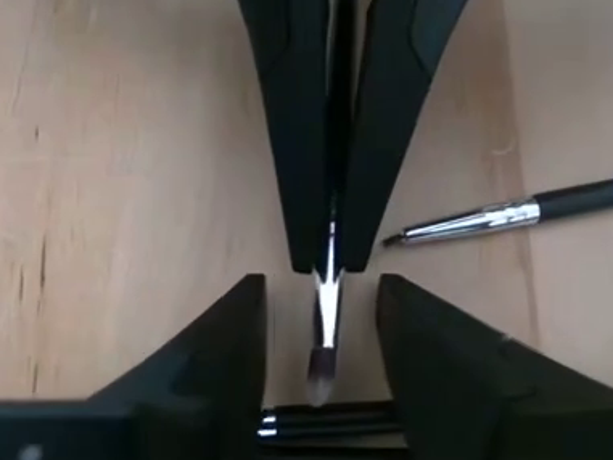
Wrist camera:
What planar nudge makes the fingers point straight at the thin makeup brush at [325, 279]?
Left by 0.001 m / up by 0.010 m.
